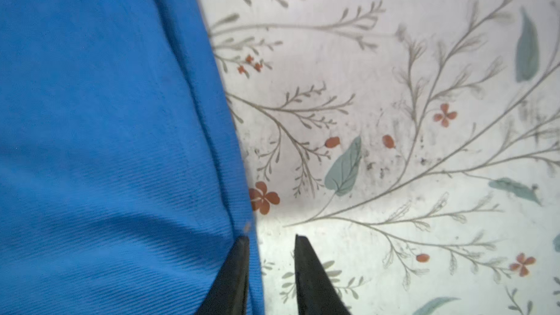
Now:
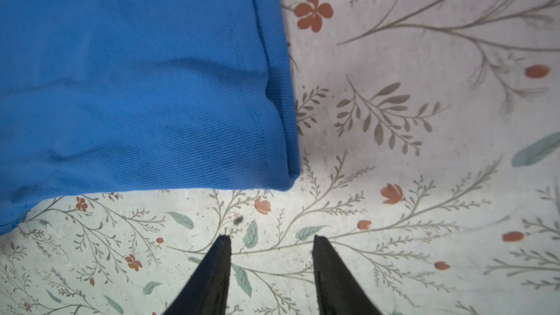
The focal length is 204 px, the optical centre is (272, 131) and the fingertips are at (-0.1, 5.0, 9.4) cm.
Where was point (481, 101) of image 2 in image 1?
[391, 276]
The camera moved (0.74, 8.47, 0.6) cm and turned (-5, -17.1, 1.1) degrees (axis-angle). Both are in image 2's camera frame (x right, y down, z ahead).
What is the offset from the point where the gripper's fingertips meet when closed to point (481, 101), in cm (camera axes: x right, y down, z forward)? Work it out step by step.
Match in image 1: (391, 276)
Lens distortion: small
Corrected for the turn = (391, 276) rotated by (5, 17.1, -1.1) degrees = (484, 281)
Shift in y = 281 − 101 = 180 px
Pixels from centre = 281 − 131 = 150 px
Depth = (focal length × move down − pixels from centre × move ahead) ÷ shift = (204 × 8.47 − 150 × 0.6) ÷ 180 = (1727.88 − 90) ÷ 180 = 1637.88 ÷ 180 = 9.1 cm
Right of the camera = (x − centre x) × depth ÷ focal length = (481 − 272) × 9.1 ÷ 204 = 9.3 cm
Down from the camera = (y − centre y) × depth ÷ focal length = (101 − 131) × 9.1 ÷ 204 = -1.3 cm
From the fingertips = (right, down, depth) − fingertips = (9.3, -1.3, 9.1) − (-0.1, 5.0, 9.4) = (9.4, -6.3, -0.3) cm
Would the fingertips close on that exact spot? no
